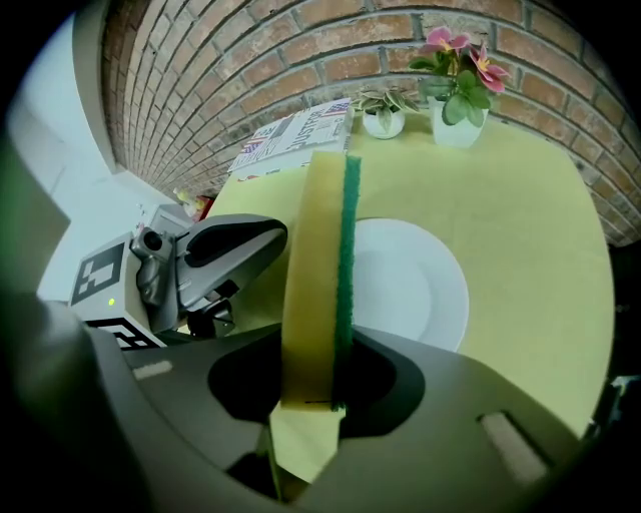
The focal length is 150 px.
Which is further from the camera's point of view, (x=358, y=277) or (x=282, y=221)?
(x=282, y=221)

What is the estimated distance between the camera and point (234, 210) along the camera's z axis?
10.55 inches

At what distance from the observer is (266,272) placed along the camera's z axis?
18.5 centimetres

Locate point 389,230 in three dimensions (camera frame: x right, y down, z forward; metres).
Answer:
(0.063, -0.018, 0.135)

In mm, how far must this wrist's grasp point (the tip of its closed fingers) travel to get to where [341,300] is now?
42

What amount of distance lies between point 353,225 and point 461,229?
12.0 centimetres

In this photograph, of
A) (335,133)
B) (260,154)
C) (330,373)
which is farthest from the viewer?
(260,154)

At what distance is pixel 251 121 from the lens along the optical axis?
13.24 inches

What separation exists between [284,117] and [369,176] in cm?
28.7

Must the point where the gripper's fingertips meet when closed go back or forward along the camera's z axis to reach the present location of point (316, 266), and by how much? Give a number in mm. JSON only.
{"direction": "back", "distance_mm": 23}

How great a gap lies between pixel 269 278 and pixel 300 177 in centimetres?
16.0

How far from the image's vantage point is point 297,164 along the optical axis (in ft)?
0.78

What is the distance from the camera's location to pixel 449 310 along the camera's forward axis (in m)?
0.10

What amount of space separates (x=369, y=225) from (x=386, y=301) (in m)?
0.07

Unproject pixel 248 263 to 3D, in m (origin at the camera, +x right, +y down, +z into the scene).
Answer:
(-0.058, 0.010, 0.113)

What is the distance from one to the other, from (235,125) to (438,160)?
1.766 feet

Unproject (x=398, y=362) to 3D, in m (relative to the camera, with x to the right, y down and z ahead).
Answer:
(0.033, 0.048, 0.052)

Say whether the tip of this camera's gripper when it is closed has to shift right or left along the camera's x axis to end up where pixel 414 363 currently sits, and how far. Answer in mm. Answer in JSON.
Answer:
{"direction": "right", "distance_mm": 46}

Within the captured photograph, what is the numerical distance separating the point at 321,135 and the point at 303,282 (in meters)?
0.22

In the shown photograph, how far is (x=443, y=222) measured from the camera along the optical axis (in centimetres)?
12.7

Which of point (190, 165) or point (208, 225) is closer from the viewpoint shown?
point (208, 225)

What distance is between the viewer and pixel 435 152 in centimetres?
15.4

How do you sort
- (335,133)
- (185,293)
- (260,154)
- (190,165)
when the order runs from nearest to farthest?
(185,293)
(335,133)
(260,154)
(190,165)

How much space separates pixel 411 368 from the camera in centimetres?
4.7

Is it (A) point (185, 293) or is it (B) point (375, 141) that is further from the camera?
(B) point (375, 141)

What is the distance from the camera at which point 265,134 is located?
28.2 centimetres

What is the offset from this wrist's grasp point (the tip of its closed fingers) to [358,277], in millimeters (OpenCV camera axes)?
(41, -28, 32)
